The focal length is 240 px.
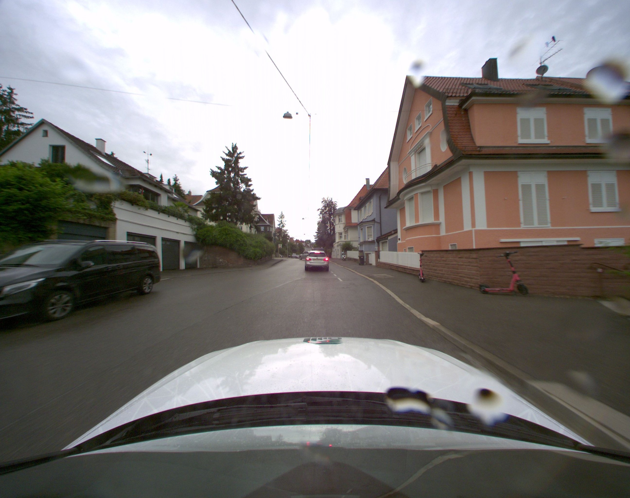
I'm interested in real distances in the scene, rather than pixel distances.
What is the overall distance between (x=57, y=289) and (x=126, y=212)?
1041 cm

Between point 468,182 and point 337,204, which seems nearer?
point 468,182

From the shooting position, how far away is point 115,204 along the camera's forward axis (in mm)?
13076

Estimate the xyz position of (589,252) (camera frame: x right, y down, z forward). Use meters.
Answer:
(7.06, 0.13, 6.17)

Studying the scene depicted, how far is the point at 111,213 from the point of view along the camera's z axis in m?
12.8

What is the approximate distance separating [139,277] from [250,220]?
2107 cm

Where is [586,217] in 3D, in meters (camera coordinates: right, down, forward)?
(12.54, -1.38, 11.08)

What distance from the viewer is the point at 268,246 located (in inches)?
1024

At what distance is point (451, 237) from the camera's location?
12.5 metres

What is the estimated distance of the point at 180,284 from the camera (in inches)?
432

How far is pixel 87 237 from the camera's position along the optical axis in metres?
11.4

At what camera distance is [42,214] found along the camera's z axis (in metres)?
9.18

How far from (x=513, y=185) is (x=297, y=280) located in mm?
11166

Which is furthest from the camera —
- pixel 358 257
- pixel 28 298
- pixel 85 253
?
pixel 358 257

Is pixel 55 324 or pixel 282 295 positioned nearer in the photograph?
pixel 55 324

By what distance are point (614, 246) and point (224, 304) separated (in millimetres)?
8382

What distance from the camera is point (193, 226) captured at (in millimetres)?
21645

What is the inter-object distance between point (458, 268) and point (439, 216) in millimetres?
5577

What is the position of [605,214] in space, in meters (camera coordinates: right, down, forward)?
(13.53, -1.54, 11.13)

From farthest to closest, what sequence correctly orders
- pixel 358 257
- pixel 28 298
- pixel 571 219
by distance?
pixel 358 257
pixel 571 219
pixel 28 298

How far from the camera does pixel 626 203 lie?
11231mm

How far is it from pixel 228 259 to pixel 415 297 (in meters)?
19.3
